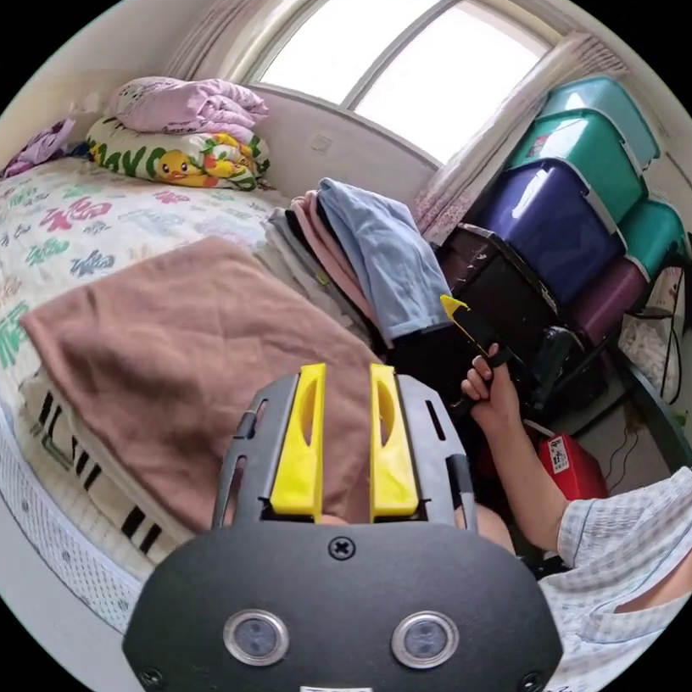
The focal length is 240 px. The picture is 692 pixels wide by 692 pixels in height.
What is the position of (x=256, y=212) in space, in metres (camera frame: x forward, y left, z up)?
(0.703, 0.301, 0.454)

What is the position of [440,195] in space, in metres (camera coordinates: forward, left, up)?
(0.811, -0.378, 0.613)

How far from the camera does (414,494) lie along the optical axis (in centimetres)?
5.9

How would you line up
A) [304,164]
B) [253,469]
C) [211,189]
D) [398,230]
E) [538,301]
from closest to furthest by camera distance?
1. [253,469]
2. [398,230]
3. [538,301]
4. [211,189]
5. [304,164]

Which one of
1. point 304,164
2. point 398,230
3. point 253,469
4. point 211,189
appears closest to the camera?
point 253,469

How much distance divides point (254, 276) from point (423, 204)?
0.90 metres

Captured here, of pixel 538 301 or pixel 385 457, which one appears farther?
pixel 538 301

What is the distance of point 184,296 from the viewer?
0.648 feet

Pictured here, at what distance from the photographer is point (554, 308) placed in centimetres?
51.5

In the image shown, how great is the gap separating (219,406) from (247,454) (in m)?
0.11

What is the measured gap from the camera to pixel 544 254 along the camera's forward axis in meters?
0.51

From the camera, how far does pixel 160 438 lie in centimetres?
13.0

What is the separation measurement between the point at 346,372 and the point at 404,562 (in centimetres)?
21.1

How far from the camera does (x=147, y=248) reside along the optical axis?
1.028 ft

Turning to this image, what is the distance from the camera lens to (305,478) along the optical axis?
0.210ft

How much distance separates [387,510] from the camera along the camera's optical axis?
56 mm

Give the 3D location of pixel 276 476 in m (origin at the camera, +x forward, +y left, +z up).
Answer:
(0.064, 0.022, -0.040)

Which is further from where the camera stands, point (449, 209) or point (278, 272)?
point (449, 209)

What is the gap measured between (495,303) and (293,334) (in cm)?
59.9

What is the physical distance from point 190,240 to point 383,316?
0.41m

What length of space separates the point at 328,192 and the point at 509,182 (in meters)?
0.74

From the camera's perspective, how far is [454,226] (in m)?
0.79

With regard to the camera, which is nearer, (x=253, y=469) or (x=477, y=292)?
(x=253, y=469)
